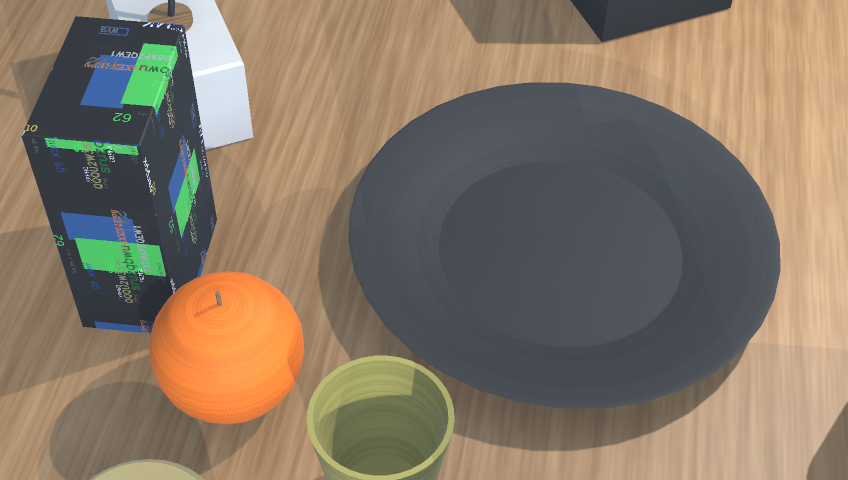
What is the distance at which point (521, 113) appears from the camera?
849 mm

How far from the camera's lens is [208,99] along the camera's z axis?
0.811 meters

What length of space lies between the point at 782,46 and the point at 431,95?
26.3 centimetres

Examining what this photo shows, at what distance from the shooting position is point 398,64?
35.56 inches

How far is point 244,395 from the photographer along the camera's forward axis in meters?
0.660

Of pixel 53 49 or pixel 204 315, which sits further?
pixel 53 49

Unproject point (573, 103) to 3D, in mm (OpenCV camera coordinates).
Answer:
(101, -92, 852)

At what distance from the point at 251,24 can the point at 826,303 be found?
0.452 meters

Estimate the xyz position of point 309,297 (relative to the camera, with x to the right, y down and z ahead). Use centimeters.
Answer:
(-6.9, 3.5, 76.5)

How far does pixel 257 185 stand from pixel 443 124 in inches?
5.08

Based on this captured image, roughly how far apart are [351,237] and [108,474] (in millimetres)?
208

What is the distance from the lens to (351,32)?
925 millimetres

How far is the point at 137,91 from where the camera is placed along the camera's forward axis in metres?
0.647

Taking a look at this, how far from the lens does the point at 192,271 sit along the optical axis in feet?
2.467

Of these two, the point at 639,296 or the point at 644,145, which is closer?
the point at 639,296

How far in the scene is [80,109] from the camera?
2.094 ft

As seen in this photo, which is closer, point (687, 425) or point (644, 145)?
point (687, 425)
